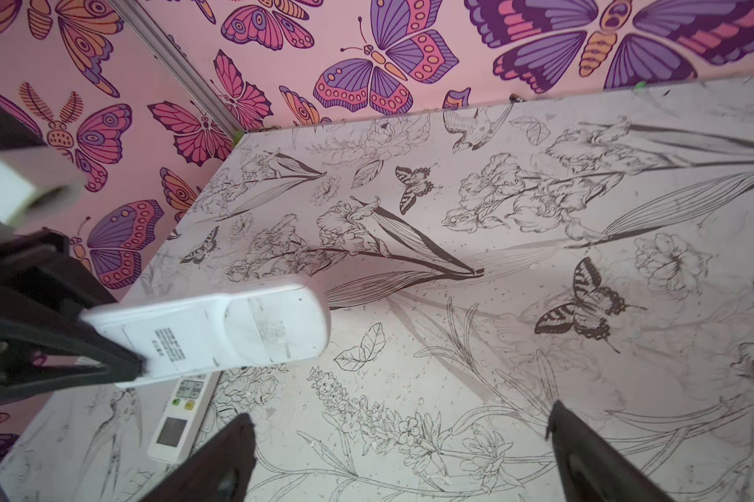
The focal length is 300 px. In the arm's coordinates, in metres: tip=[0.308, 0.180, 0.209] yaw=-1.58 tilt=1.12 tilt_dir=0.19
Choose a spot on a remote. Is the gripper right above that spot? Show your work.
Remote: pixel (224, 331)
Spot straight below the gripper: (490, 463)
Offset right in the image ≈ -0.130 m
Offset up in the image ≈ 0.061 m
Image right, in the arm's axes = (cos(yaw), sin(yaw)) = (cos(-1.58), sin(-1.58)) = (-0.009, -1.000)
Image up, in the arm's axes = (-sin(yaw), cos(yaw)) = (1.000, -0.009)
Move = offset right × image right + offset up × image up = -0.130 × (-0.009, -1.000) + 0.061 × (1.000, -0.009) = (0.062, 0.129) m
Target = tip + move = (0.308, 0.180) + (0.062, 0.129) = (0.370, 0.309) m
Distance to move = √(0.062² + 0.129²) = 0.143 m
Lined up (within 0.02 m)? 0.143 ≥ 0.02, so no
